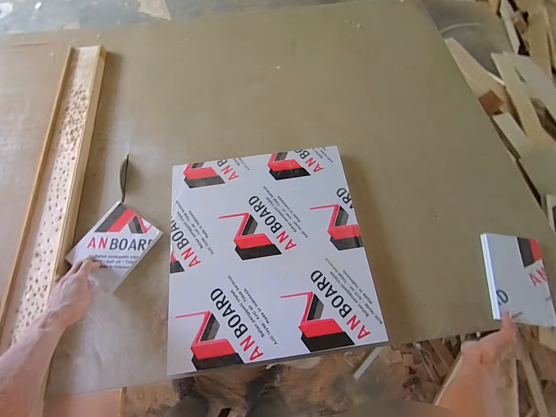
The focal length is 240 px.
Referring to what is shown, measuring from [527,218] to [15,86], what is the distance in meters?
1.624

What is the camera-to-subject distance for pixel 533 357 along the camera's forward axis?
0.954 metres

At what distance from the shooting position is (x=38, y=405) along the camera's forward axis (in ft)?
1.610

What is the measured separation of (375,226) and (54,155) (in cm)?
91.7

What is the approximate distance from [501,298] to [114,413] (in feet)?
2.834

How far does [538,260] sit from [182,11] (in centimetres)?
266.7

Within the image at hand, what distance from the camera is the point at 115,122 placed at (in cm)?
74.9

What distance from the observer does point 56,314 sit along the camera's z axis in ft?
1.433

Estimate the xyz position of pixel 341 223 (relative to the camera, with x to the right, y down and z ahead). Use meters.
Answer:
(0.161, 0.038, 0.602)

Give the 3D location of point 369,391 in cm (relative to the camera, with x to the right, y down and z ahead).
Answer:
(43.7, 87.0, 113.8)

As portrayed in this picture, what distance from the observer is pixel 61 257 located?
23.35 inches

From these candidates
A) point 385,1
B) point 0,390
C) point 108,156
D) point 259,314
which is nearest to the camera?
point 0,390

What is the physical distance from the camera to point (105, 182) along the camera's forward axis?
679 mm

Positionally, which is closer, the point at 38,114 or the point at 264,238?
the point at 264,238

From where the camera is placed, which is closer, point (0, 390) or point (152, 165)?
point (0, 390)

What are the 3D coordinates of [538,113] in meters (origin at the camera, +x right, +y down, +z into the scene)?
(1.247, -0.454, 1.142)

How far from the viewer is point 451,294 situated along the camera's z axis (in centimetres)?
56.5

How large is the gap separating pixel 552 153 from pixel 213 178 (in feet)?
4.470

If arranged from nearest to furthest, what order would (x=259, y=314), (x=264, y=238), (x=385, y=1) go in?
(x=259, y=314) < (x=264, y=238) < (x=385, y=1)

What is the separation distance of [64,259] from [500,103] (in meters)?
1.773

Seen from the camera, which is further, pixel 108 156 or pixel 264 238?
pixel 108 156

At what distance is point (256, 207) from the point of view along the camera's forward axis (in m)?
0.620

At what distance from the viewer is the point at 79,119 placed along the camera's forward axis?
74.4 cm
